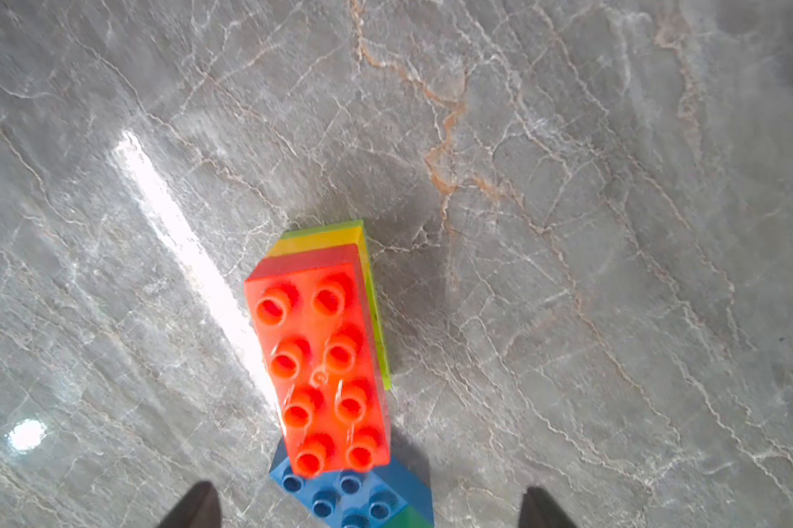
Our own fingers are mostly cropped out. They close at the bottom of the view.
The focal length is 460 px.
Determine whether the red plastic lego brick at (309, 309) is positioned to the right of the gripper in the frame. Nope.
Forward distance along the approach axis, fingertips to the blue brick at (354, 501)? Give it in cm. 6.0
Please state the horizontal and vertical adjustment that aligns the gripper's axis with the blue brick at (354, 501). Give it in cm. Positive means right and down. -0.5, 7.7
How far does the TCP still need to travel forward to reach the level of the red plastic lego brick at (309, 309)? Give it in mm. 48
